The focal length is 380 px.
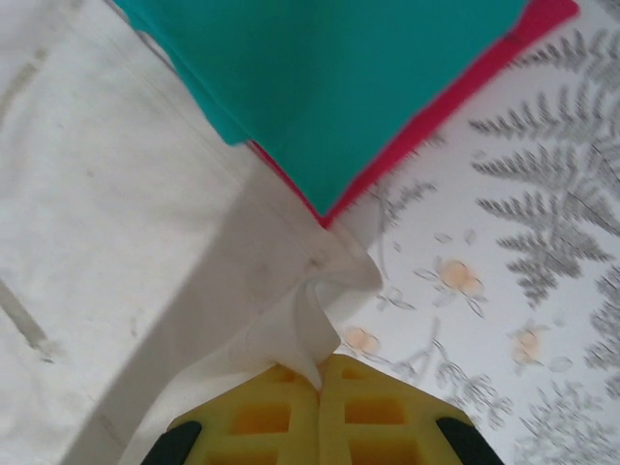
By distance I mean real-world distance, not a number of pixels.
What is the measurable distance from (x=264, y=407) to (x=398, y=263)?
0.13 meters

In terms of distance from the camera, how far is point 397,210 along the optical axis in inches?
7.35

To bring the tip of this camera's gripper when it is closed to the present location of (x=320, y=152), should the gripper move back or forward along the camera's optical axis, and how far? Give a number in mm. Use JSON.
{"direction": "forward", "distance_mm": 67}

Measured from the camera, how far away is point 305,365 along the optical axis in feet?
0.27

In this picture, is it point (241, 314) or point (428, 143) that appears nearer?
point (428, 143)

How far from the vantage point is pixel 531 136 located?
173mm

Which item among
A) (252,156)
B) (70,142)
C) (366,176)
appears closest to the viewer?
(366,176)

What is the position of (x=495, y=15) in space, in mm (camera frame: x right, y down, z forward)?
(68, -81, 140)

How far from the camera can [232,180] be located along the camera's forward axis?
207 mm

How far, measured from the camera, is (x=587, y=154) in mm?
167

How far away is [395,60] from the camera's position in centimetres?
14.5

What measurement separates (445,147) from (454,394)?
119 millimetres

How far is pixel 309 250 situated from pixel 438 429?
0.14 meters

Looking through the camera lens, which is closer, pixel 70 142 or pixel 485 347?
pixel 485 347

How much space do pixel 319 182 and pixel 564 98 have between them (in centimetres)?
11.8

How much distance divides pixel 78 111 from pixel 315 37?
16.6 cm

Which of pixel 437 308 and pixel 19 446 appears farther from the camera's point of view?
pixel 19 446

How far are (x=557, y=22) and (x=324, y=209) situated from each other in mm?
132

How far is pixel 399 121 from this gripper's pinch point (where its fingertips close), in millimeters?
105

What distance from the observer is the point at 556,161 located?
0.17 metres

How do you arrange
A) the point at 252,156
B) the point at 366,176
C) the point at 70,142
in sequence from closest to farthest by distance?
the point at 366,176
the point at 252,156
the point at 70,142

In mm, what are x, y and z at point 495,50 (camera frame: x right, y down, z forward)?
(77, -76, 158)

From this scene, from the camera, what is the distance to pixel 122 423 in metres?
0.22

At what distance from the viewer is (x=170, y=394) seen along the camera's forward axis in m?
0.20

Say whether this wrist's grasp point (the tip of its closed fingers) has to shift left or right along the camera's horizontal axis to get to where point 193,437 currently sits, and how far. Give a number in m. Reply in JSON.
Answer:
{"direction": "left", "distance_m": 0.020}

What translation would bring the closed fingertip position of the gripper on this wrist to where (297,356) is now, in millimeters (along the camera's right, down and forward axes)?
(-5, -7, -5)

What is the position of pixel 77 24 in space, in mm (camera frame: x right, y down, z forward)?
(-145, -128, 230)
